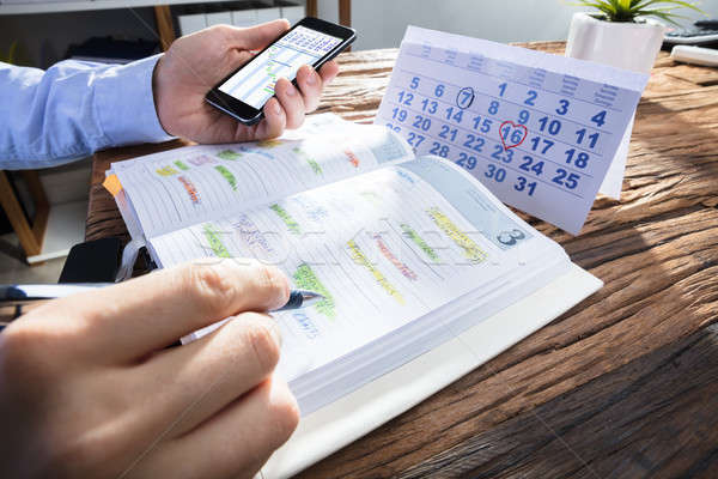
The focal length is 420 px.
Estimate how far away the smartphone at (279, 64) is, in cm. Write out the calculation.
Edges: (224, 113), (334, 22)
Physical size across the line of sight ≈ 16.6 cm
Size in the image = sqrt((334 - 224)^2 + (113 - 22)^2) = 143 px
Depth = focal length * physical size / size in the image = 420 * 16.6 / 143 = 48.8 cm
